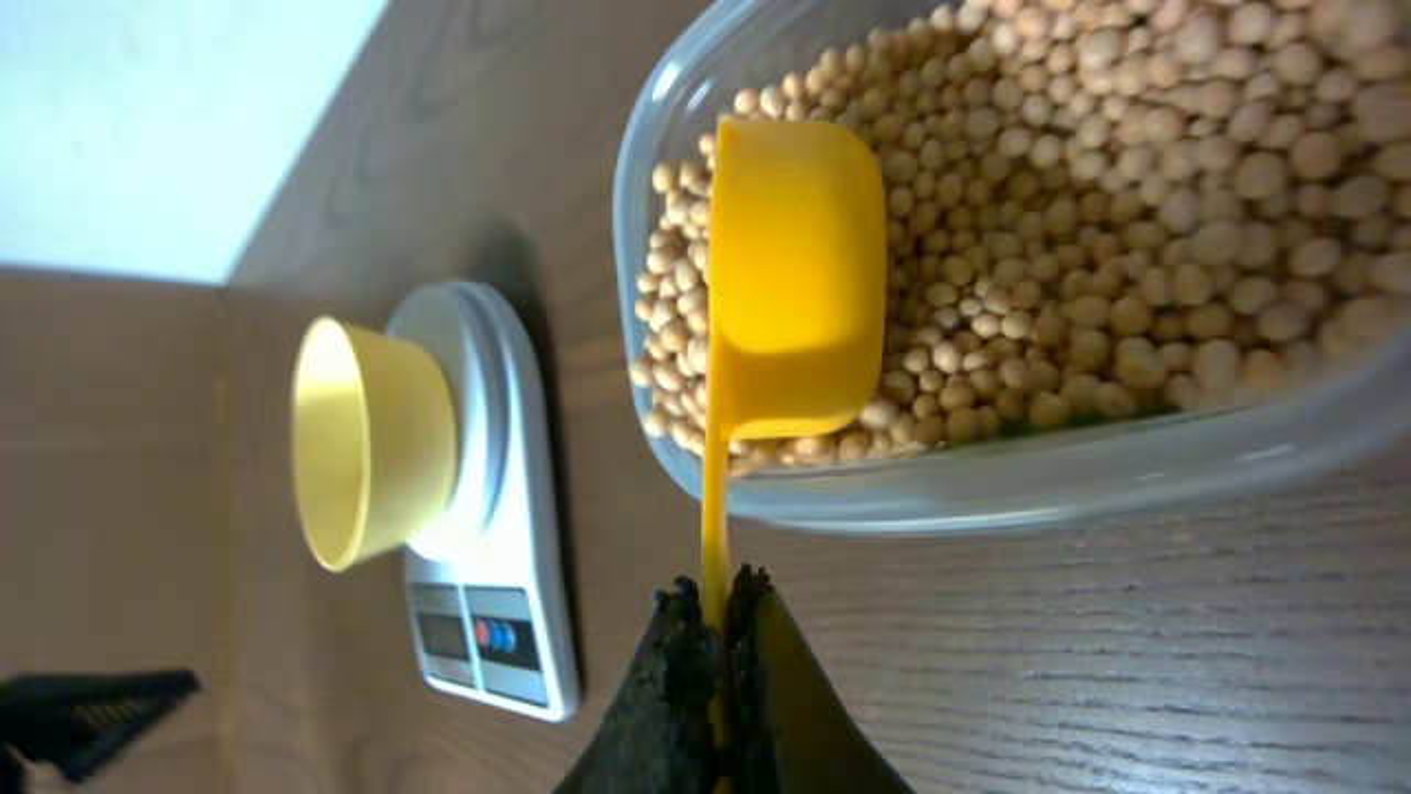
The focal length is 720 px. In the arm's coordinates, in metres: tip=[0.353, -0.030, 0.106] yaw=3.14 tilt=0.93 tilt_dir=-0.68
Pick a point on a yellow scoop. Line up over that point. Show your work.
Yellow scoop: pixel (796, 186)
Where the gripper would land: (1049, 568)
Offset right in the picture ≈ -0.001 m
Offset up in the picture ≈ 0.072 m
Picture right, in the arm's axes = (cos(yaw), sin(yaw)) = (cos(3.14), sin(3.14)) = (-1.000, 0.002)
Picture up, in the arm's axes = (-sin(yaw), cos(yaw)) = (-0.002, -1.000)
Move = offset right · picture right + offset up · picture up = -0.001 · (-1.000, 0.002) + 0.072 · (-0.002, -1.000) = (0.001, -0.072) m
Target = tip + move = (0.353, -0.030) + (0.001, -0.072) = (0.354, -0.102) m
Length of the move = √(0.001² + (-0.072)²) = 0.072 m
Already lined up (within 0.02 m)? 0.072 ≥ 0.02, so no
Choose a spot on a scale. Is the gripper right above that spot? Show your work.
Scale: pixel (492, 638)
Where the gripper would land: (1049, 568)
Offset right in the picture ≈ -0.262 m
Offset up in the picture ≈ -0.060 m
Picture right, in the arm's axes = (cos(yaw), sin(yaw)) = (cos(3.14), sin(3.14)) = (-1.000, 0.002)
Picture up, in the arm's axes = (-sin(yaw), cos(yaw)) = (-0.002, -1.000)
Move = offset right · picture right + offset up · picture up = -0.262 · (-1.000, 0.002) + (-0.060) · (-0.002, -1.000) = (0.262, 0.059) m
Target = tip + move = (0.353, -0.030) + (0.262, 0.059) = (0.615, 0.029) m
Length of the move = √(0.262² + 0.059²) = 0.269 m
Lined up (within 0.02 m)? 0.269 ≥ 0.02, so no
